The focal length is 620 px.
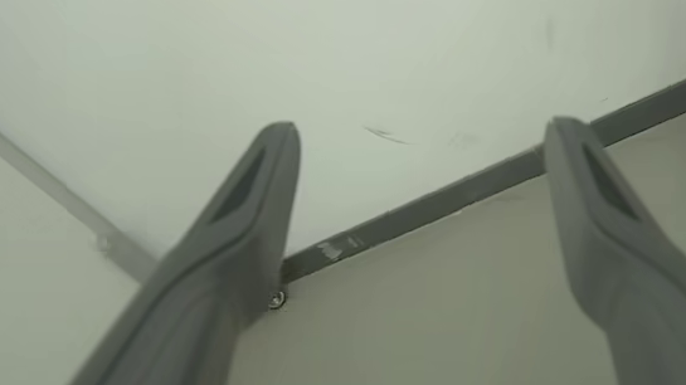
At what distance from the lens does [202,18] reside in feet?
2.613

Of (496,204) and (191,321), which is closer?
(191,321)

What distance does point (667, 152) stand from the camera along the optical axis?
76.2cm

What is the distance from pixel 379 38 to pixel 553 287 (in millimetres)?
374

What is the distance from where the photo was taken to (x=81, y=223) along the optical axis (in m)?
1.034

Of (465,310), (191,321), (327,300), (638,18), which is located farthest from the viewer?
(327,300)

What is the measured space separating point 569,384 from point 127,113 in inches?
26.94

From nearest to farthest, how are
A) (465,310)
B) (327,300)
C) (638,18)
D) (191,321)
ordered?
(191,321) → (638,18) → (465,310) → (327,300)

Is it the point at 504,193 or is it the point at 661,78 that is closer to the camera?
the point at 661,78

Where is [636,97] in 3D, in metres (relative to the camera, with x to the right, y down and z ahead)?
(0.379, -0.124, 0.776)

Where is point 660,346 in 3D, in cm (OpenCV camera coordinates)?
(3.8, 1.8, 7.2)

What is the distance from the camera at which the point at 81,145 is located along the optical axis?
964 millimetres

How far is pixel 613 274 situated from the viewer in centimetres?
8.5

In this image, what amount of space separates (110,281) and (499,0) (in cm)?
73.4

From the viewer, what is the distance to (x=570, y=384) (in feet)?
2.122

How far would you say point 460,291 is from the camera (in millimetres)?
841

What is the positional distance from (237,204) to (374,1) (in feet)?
2.257

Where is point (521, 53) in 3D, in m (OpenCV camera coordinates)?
(0.224, -0.175, 0.759)

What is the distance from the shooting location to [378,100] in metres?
0.835

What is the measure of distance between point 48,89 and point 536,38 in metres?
0.674

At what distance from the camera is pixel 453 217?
94.8 cm

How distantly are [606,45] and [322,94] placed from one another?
36.7cm

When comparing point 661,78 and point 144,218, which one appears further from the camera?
point 144,218
